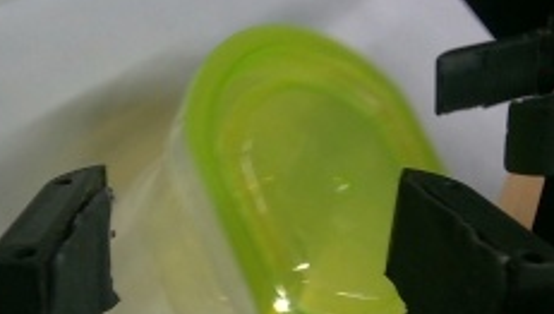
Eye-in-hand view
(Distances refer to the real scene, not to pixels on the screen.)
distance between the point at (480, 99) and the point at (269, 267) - 5.7 in
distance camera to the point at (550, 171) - 6.8 in
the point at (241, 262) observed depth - 4.5 in
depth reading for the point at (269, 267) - 4.7 in
